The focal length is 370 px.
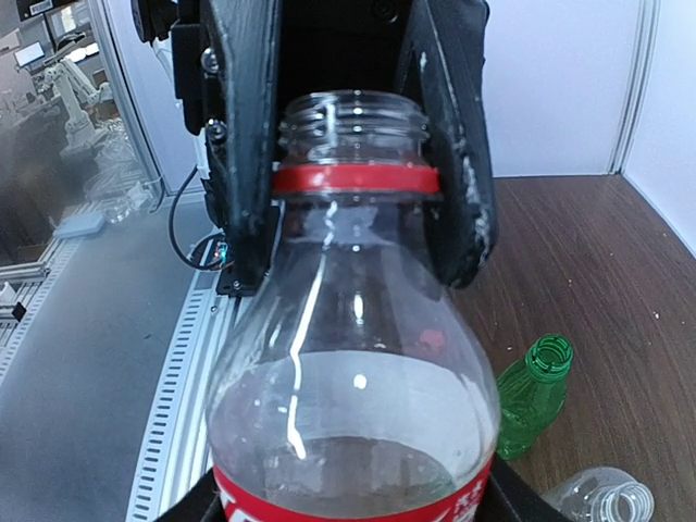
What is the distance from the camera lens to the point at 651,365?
33.2 centimetres

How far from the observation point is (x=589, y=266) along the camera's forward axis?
0.463 meters

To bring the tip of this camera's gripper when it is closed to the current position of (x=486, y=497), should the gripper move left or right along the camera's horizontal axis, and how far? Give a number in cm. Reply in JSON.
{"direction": "right", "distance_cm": 2.8}

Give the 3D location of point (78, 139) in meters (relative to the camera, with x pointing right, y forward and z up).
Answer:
(-0.959, 0.996, 0.417)

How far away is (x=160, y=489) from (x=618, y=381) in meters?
0.512

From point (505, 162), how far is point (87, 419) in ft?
2.706

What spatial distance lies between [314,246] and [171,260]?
1.900 feet

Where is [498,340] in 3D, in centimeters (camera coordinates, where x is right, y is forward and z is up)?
(16.8, 39.8, -9.5)

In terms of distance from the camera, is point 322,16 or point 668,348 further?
point 668,348

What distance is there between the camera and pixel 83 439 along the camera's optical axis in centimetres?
32.9

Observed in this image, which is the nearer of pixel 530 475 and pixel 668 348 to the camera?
pixel 530 475

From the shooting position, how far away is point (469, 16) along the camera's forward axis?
0.074 meters

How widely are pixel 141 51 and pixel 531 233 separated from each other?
735mm

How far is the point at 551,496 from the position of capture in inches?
6.67

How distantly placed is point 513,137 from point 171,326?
2.232 ft

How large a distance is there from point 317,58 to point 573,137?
74.7cm

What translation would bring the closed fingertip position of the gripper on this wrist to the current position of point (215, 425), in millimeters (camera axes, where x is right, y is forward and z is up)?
(-28, -30, 23)

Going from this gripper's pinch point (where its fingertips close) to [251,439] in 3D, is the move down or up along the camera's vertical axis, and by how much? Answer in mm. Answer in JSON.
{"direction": "up", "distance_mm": 24}

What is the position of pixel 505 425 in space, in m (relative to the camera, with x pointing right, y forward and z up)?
(0.117, 0.248, -0.128)

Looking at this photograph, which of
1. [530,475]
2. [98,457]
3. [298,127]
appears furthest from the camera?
[98,457]

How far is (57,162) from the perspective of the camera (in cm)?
97.0

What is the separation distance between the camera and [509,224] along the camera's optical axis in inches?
21.61

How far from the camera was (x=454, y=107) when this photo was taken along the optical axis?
6.1 centimetres

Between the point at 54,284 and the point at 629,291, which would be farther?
the point at 54,284

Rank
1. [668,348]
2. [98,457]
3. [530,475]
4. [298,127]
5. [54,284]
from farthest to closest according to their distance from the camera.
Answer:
[54,284] → [668,348] → [98,457] → [530,475] → [298,127]

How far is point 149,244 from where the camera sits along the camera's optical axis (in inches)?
23.65

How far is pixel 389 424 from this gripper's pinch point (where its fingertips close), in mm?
46
